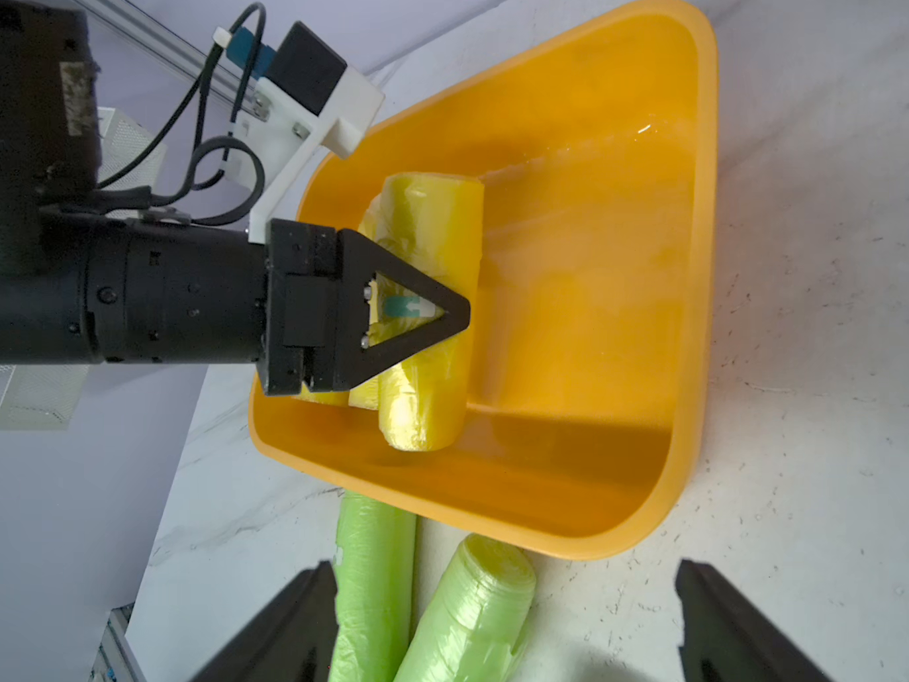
Need to align with the yellow roll @ [430, 206]: what's my horizontal and vertical correction? Reply in plain English.
Answer: To line the gripper up with the yellow roll @ [430, 206], it should move 4.2 cm to the left and 3.6 cm up.
Which way and how far, horizontally and vertically, to line the fingers up with the green roll @ [470, 633]? Reply in plain English.
Answer: The alignment correction needed for the green roll @ [470, 633] in the gripper frame is 1.6 cm to the left and 13.2 cm down.
Forward distance along the tool axis, fingertips to the green roll @ [470, 633]? Reply in plain English.
Answer: The fingertips would come level with the green roll @ [470, 633] after a forward move of 7.3 cm.
How far forward is the yellow roll @ [430, 206], measured from the fingertips along where the gripper points? Reply in plain English.
Answer: For the fingertips to be even with the yellow roll @ [430, 206], the arm must advance 19.9 cm.
